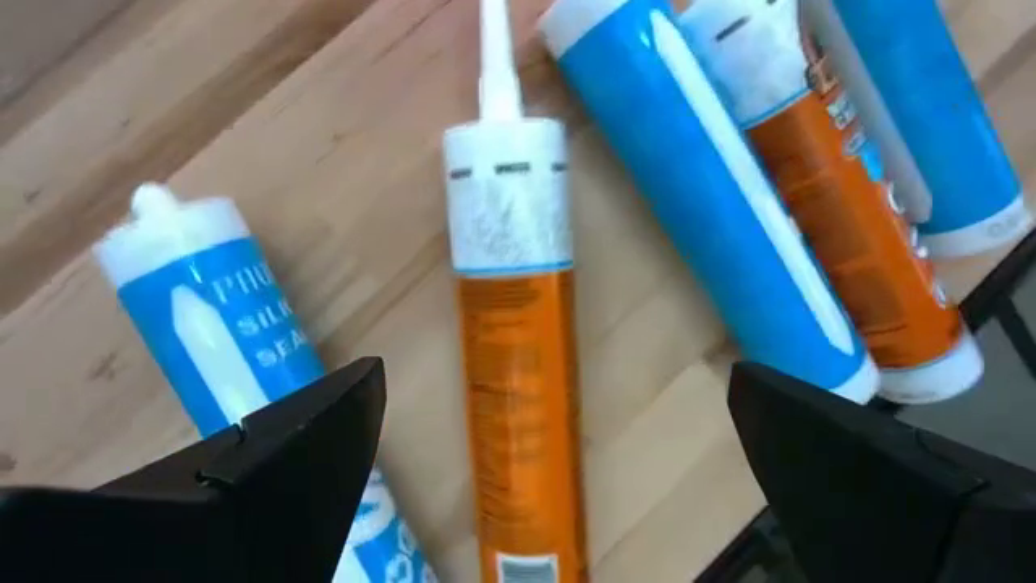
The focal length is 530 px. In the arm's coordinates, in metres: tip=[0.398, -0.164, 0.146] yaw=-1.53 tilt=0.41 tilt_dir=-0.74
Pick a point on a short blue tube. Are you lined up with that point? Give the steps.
Short blue tube: at (243, 324)
Going straight down, the gripper lands at: (471, 328)
Error right in the picture ~ -0.083 m
Error up in the picture ~ 0.004 m
Picture right, in the arm's axes = (cos(yaw), sin(yaw)) = (cos(-1.53), sin(-1.53)) = (0.041, -0.999)
Picture up, in the arm's axes = (-sin(yaw), cos(yaw)) = (0.999, 0.041)
Move = error right * picture right + error up * picture up = -0.083 * (0.041, -0.999) + 0.004 * (0.999, 0.041) = (0.001, 0.083) m
New position = tip + move = (0.398, -0.164) + (0.001, 0.083) = (0.399, -0.081) m
Distance to move = sqrt(0.001**2 + 0.083**2) = 0.083 m
Lined up (within 0.02 m)? 0.083 >= 0.02, so no
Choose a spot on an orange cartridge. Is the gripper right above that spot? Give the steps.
Orange cartridge: at (517, 365)
Going straight down, the gripper lands at: (471, 328)
Error right in the picture ~ 0.016 m
Error up in the picture ~ -0.014 m
Picture right, in the arm's axes = (cos(yaw), sin(yaw)) = (cos(-1.53), sin(-1.53)) = (0.041, -0.999)
Picture up, in the arm's axes = (-sin(yaw), cos(yaw)) = (0.999, 0.041)
Move = error right * picture right + error up * picture up = 0.016 * (0.041, -0.999) + (-0.014) * (0.999, 0.041) = (-0.013, -0.017) m
New position = tip + move = (0.398, -0.164) + (-0.013, -0.017) = (0.385, -0.181) m
Distance to move = sqrt((-0.013)**2 + (-0.017)**2) = 0.021 m
Lined up (within 0.02 m)? 0.021 >= 0.02, so no
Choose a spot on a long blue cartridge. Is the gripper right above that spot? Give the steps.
Long blue cartridge: at (703, 178)
Going straight down, the gripper lands at: (471, 328)
Error right in the picture ~ 0.095 m
Error up in the picture ~ 0.061 m
Picture right, in the arm's axes = (cos(yaw), sin(yaw)) = (cos(-1.53), sin(-1.53)) = (0.041, -0.999)
Picture up, in the arm's axes = (-sin(yaw), cos(yaw)) = (0.999, 0.041)
Move = error right * picture right + error up * picture up = 0.095 * (0.041, -0.999) + 0.061 * (0.999, 0.041) = (0.065, -0.092) m
New position = tip + move = (0.398, -0.164) + (0.065, -0.092) = (0.463, -0.256) m
Distance to move = sqrt(0.065**2 + (-0.092)**2) = 0.113 m
Lined up (within 0.02 m)? 0.113 >= 0.02, so no
